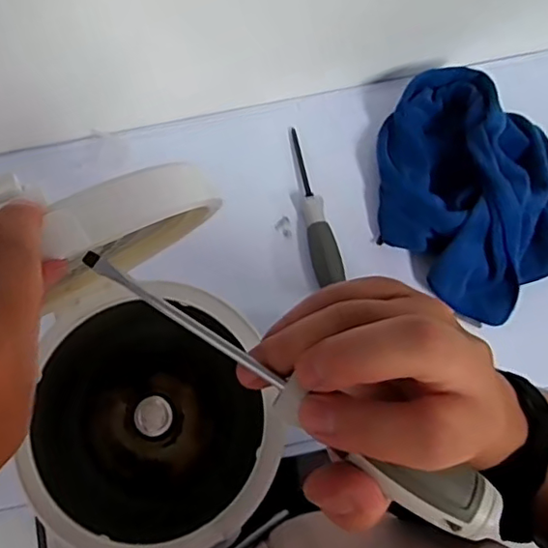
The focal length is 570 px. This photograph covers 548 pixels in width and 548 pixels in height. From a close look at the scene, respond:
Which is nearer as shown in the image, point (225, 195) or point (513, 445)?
point (513, 445)

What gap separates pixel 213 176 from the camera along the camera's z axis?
2.221ft

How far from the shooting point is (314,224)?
657 mm

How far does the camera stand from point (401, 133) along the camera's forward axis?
67.8 centimetres

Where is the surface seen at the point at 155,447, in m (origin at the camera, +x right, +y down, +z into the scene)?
(-0.108, 0.156, 0.515)

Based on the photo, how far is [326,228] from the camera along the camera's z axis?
0.653 meters

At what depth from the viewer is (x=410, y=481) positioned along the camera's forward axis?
21.8cm

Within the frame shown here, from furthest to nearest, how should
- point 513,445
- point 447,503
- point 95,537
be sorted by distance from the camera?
point 95,537
point 513,445
point 447,503

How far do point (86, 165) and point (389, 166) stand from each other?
0.350 m

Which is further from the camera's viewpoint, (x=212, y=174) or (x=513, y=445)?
(x=212, y=174)

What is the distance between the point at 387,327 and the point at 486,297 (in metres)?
0.492

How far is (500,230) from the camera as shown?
2.082ft

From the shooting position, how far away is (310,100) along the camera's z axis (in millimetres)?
706

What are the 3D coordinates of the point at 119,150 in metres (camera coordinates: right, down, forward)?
(-0.186, -0.149, 0.657)

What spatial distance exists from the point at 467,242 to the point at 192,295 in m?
0.328

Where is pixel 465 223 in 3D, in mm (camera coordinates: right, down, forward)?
(201, -56, 630)

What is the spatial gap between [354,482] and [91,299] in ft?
0.970

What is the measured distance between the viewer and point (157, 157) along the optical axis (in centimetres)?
66.4

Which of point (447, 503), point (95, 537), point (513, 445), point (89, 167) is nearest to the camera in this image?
point (447, 503)

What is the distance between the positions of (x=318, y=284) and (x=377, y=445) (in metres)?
0.449

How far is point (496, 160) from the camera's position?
0.627 m

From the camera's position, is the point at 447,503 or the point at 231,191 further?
the point at 231,191

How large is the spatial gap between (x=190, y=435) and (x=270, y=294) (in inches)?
7.84
